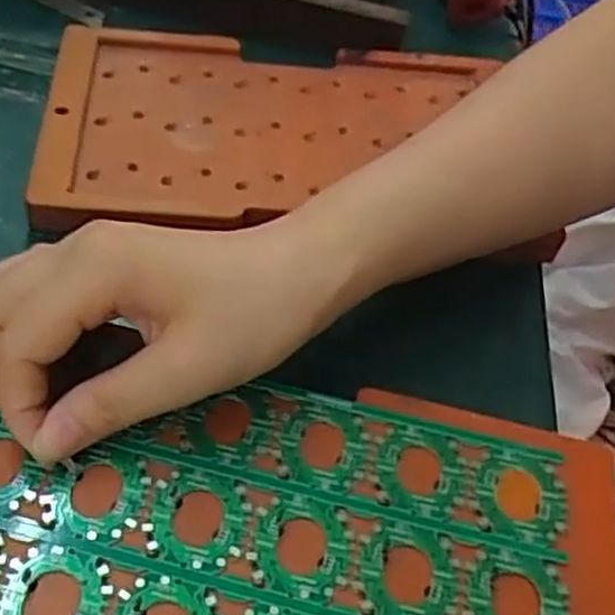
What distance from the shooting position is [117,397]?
243 mm

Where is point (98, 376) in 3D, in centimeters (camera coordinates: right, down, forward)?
(-6.6, 2.2, 24.4)

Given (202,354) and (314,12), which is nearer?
(202,354)

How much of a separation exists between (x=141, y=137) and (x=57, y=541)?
210 mm

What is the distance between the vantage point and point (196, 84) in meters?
0.408

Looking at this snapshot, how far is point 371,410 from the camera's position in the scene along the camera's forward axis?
0.289 m

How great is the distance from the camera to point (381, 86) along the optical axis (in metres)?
0.434

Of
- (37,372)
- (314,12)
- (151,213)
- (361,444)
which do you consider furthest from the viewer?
(314,12)

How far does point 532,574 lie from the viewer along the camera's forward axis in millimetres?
256

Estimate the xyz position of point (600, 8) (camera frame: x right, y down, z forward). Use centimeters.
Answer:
(11.7, -12.0, 34.2)

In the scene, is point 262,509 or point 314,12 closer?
point 262,509

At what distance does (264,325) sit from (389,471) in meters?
0.068

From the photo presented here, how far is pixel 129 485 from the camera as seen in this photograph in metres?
0.252

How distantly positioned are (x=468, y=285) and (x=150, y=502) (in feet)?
0.599

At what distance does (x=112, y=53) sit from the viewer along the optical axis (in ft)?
1.343

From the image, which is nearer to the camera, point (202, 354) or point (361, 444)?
point (202, 354)

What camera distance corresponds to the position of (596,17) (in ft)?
1.117

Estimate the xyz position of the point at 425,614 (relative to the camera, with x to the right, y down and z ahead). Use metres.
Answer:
(0.036, 0.094, 0.241)

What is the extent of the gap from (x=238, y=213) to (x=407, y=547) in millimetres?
164

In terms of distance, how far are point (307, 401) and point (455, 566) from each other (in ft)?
0.247

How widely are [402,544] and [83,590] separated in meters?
0.102

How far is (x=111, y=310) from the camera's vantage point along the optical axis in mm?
239

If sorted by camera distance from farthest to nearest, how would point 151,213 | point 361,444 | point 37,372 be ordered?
point 151,213, point 361,444, point 37,372
